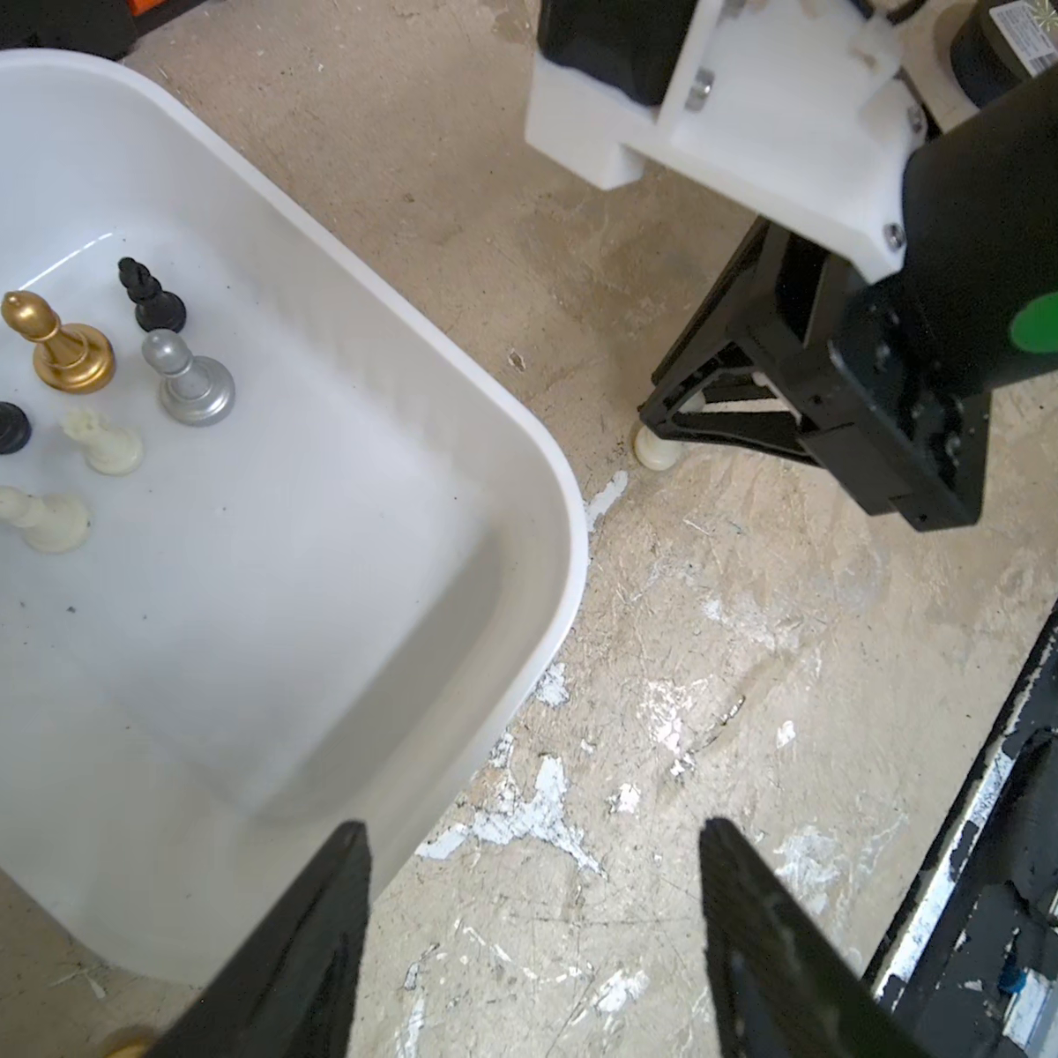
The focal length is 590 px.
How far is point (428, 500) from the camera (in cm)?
23.5
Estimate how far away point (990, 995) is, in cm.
22.6
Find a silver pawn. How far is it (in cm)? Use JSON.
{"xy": [198, 391], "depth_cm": 21.7}
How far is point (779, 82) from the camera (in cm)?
12.6
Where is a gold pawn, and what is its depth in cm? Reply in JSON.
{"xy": [69, 346], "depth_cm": 21.0}
